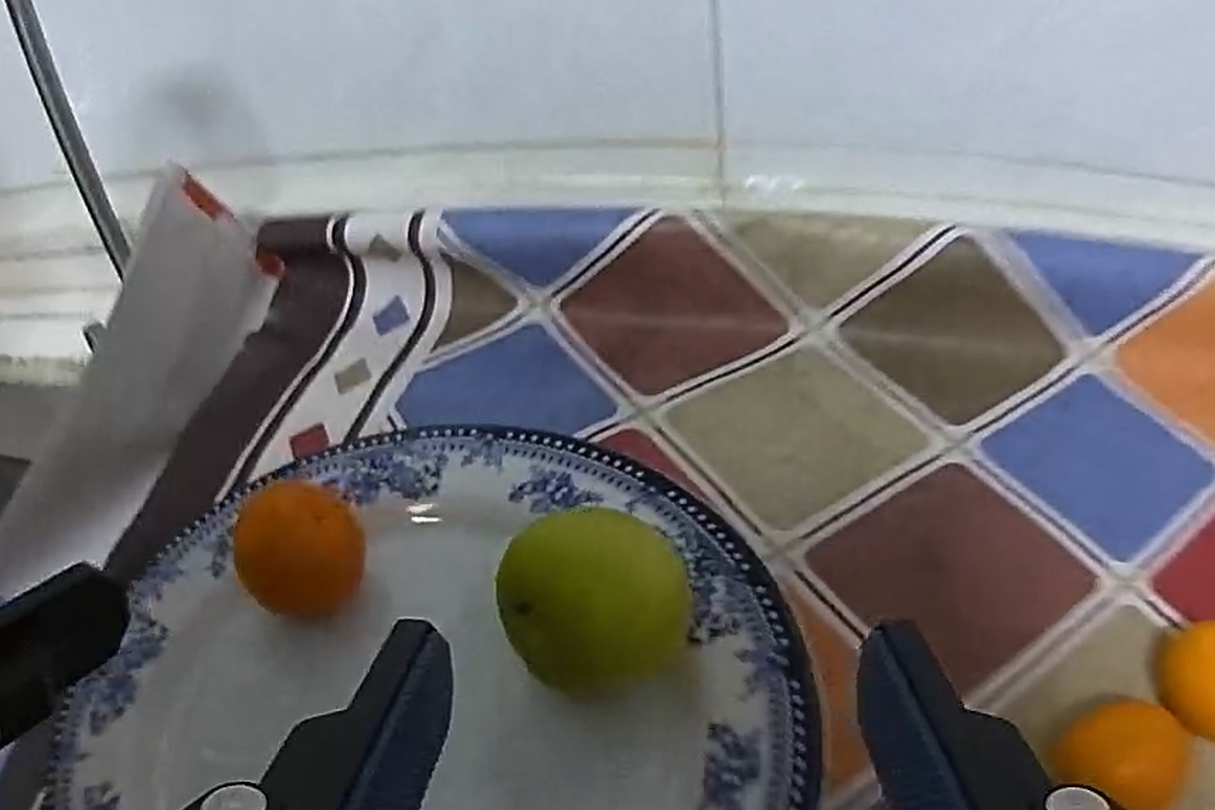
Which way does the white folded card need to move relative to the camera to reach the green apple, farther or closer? Closer.
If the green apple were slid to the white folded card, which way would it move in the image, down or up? Up.
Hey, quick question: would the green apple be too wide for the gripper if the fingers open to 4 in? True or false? False.
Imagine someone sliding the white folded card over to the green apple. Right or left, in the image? Right.
